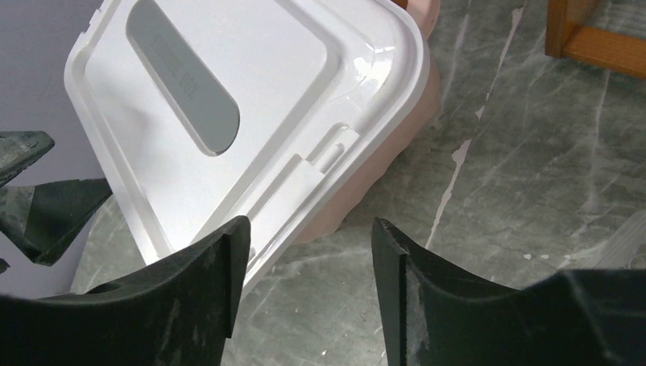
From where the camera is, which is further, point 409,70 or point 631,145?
point 631,145

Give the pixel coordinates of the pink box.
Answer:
(390, 156)

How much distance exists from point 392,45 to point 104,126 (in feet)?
0.764

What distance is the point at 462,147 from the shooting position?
0.941 feet

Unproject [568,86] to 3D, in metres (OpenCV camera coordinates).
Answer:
(0.181, -0.071, 0.255)

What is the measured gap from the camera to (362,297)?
0.312 metres

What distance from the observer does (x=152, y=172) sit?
237 mm

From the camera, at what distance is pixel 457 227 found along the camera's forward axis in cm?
28.0

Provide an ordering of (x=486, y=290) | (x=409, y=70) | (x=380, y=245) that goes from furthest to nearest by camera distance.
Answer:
(x=409, y=70), (x=380, y=245), (x=486, y=290)

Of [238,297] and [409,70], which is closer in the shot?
[238,297]

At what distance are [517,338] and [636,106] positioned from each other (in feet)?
0.891

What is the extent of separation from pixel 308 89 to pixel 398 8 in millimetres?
57

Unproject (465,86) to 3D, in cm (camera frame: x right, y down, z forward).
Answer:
(12.0, -8.1, 29.3)

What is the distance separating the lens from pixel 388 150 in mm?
267

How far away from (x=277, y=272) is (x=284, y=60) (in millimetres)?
236

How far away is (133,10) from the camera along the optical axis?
0.280m

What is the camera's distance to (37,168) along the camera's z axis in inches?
20.00

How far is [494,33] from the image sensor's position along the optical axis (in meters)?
0.287
